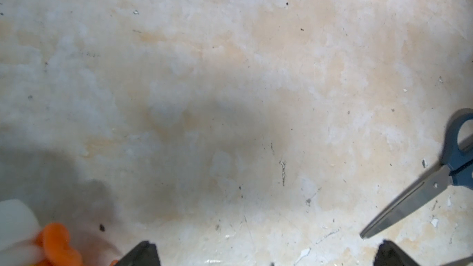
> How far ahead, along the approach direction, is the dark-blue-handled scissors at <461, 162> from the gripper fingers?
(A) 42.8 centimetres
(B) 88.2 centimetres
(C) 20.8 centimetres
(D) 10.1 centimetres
(D)
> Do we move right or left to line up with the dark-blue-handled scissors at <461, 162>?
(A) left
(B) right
(B)
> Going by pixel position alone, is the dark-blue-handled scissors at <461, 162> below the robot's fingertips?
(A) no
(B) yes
(A)
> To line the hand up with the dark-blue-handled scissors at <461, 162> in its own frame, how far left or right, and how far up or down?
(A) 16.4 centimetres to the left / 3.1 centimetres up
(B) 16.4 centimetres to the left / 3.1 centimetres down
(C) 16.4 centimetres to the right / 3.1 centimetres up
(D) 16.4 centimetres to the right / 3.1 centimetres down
(D)
